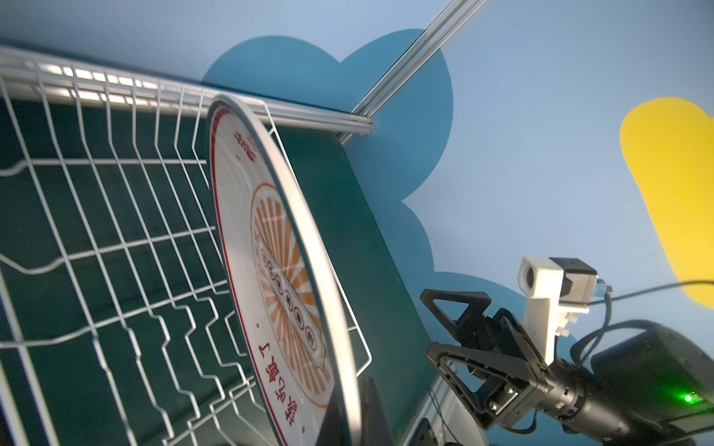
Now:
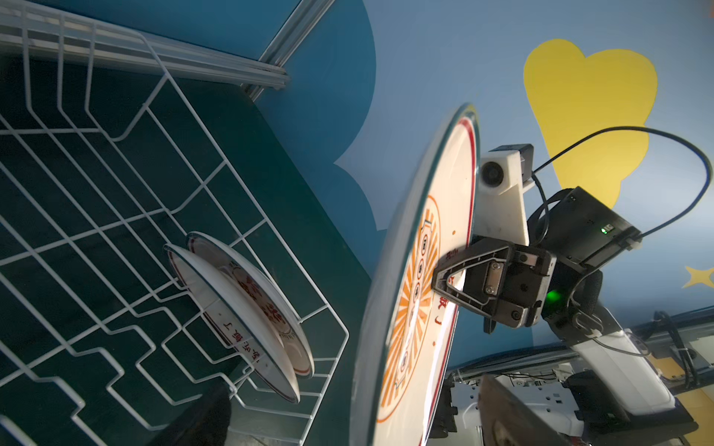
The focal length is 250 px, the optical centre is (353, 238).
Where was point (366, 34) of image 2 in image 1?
[444, 92]
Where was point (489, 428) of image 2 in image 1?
moved
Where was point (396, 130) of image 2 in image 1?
[465, 178]
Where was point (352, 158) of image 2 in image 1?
[417, 200]
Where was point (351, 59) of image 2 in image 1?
[428, 113]
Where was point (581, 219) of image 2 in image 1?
moved
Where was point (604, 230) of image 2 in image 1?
moved
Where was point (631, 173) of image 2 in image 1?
out of view
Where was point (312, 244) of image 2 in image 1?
[365, 271]
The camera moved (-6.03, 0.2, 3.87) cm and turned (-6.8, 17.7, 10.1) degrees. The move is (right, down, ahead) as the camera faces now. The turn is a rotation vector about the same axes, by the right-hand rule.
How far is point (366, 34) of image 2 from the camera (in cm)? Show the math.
Same point in image 1: (444, 92)
Lens distortion: small, but non-square pixels can throw off triangulation
Depth by eye ≈ 53.8 cm
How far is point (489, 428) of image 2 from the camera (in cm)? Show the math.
Same point in image 1: it moved, so can't triangulate
Depth by eye ≈ 8.5 cm
